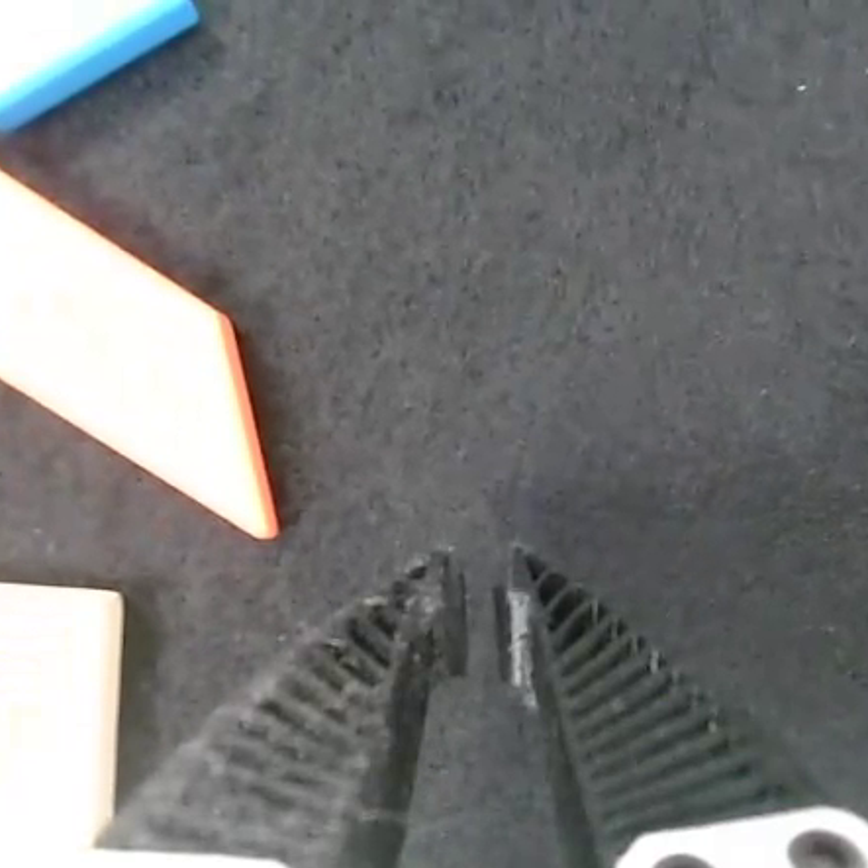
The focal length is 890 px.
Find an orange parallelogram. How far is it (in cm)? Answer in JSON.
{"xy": [102, 334], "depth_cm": 13.5}
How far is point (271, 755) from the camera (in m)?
0.090
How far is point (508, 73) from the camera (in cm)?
14.4
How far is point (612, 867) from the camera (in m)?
0.077
